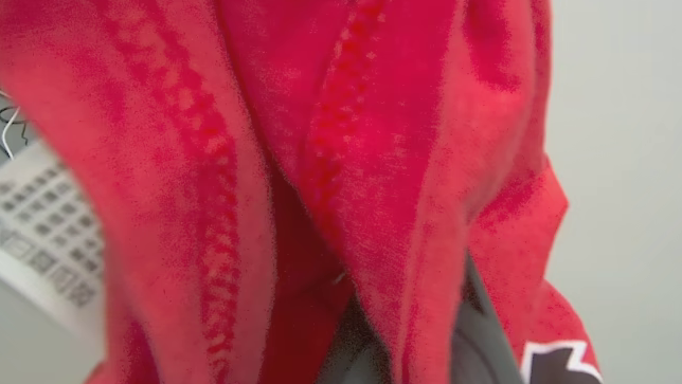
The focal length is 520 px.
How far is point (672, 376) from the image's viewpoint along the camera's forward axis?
565mm

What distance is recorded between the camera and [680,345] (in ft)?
1.793

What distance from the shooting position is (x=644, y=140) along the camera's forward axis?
19.49 inches

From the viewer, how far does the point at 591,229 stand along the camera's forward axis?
56.1 centimetres

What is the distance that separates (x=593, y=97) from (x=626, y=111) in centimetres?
3.6

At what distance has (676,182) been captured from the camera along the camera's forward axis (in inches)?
19.28

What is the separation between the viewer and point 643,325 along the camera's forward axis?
56.5cm

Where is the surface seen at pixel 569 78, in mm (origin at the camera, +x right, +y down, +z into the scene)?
(239, -120, 518)

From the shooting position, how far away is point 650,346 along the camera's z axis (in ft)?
1.861

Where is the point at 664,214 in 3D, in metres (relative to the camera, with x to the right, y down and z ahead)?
(0.345, 0.023, 0.507)

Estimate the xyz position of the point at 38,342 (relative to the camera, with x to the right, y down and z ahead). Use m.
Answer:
(-0.430, 0.216, 0.796)

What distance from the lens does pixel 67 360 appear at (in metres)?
0.767

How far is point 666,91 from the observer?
0.467 metres
